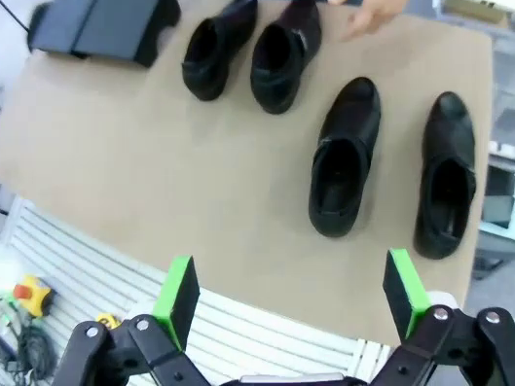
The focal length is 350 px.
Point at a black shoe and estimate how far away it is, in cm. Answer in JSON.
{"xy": [342, 159], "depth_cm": 50.8}
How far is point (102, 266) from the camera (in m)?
0.711
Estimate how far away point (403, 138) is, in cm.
55.9
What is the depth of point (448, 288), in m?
0.459
